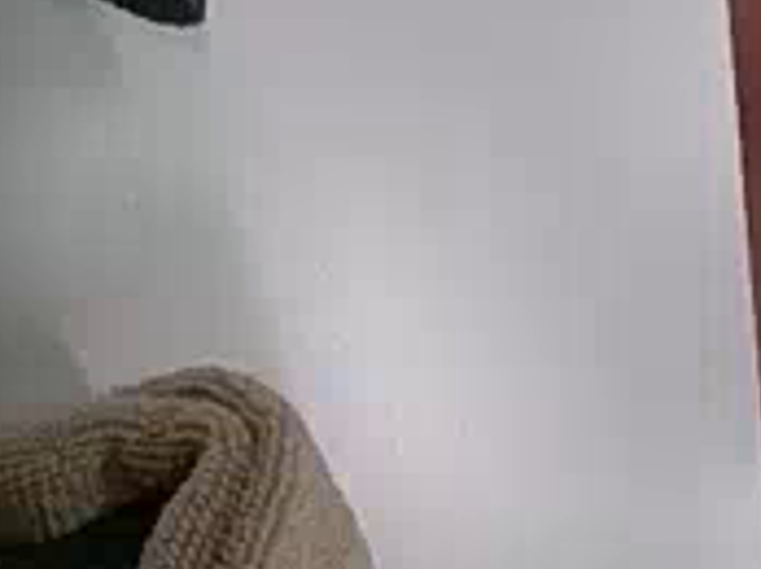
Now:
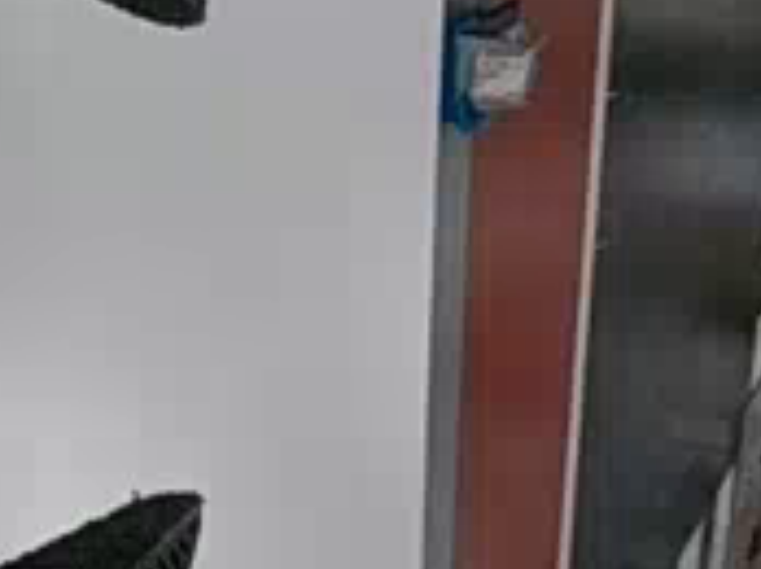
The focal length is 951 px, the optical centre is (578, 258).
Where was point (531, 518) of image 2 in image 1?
out of view
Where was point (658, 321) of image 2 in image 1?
out of view
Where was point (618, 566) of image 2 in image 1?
out of view
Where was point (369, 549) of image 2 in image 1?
[681, 238]
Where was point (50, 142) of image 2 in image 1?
out of view
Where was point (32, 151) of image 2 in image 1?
out of view
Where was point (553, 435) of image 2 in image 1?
out of view
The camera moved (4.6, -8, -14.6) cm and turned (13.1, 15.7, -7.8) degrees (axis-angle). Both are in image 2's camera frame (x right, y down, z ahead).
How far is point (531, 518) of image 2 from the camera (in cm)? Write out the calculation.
Match in image 1: out of view, so can't triangulate
Estimated depth ≈ 300.8 cm
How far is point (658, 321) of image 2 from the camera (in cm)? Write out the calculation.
Match in image 1: out of view, so can't triangulate
Estimated depth ≈ 392.0 cm
